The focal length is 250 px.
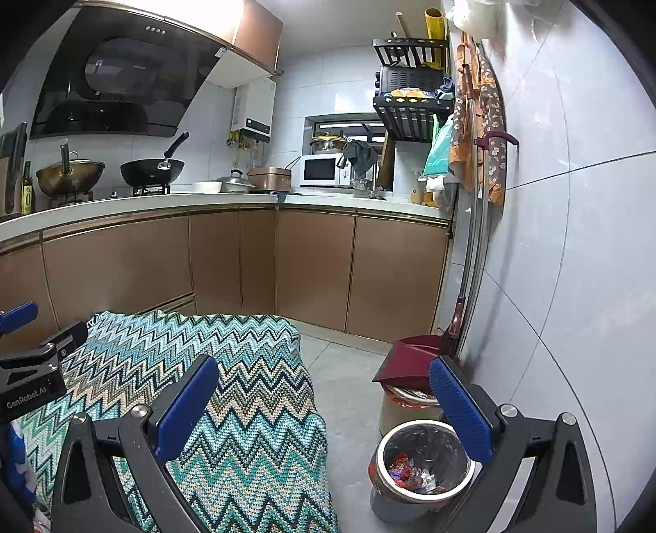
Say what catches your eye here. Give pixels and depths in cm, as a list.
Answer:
- white L-shaped desk [164,203]: 69.1 cm

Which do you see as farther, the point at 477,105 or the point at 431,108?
the point at 431,108

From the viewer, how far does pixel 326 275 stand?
1.326m

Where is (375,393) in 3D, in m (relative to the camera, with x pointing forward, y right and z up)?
(1.040, 0.231, -0.480)

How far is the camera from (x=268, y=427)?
1.030 feet

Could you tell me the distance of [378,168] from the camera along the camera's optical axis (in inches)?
58.80

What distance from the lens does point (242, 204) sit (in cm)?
107.5

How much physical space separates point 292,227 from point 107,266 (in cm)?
94.9

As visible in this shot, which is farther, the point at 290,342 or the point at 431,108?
the point at 431,108

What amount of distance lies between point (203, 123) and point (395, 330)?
1731mm

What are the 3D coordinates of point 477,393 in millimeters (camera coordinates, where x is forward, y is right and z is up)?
(75, 58, -40)

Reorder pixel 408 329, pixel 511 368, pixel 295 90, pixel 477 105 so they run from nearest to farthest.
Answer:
pixel 511 368 < pixel 477 105 < pixel 408 329 < pixel 295 90

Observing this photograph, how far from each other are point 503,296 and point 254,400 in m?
0.664

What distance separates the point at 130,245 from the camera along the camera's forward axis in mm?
612

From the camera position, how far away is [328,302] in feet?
4.479

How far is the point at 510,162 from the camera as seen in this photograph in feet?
1.758

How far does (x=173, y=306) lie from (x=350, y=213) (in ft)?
2.917

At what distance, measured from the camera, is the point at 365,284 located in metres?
1.251
